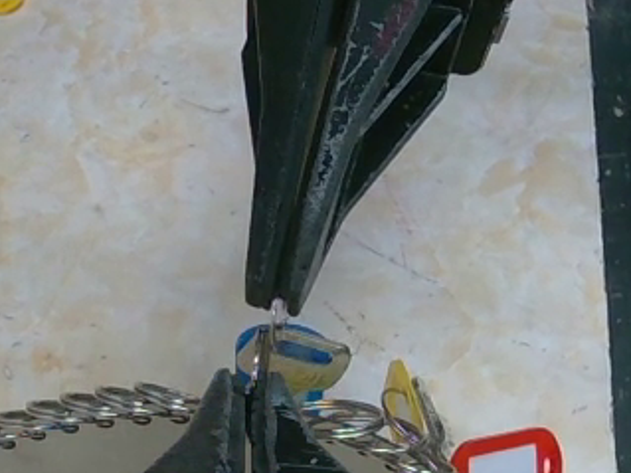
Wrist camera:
**Question:** What depth does the camera see the point at (323,173) at? Measure in cm. Write numbers in words.
**Answer:** Fifteen centimetres.

**Question:** Give me the depth of the point at (422,163). Measure in cm. Write numbers in words.
**Answer:** Thirty-seven centimetres.

**Question:** If I'm looking through this camera, how far away is the point at (370,101)? Measure in cm. Write numbers in words.
**Answer:** Fifteen centimetres.

**Question:** Ranking the point at (376,0) and the point at (446,34) by distance from the camera, which comes out farther?
**Answer:** The point at (446,34).

**Question:** From this vantage point, how far off is the point at (151,416)? Measure in cm. Write numbers in words.
**Answer:** Fifteen centimetres.

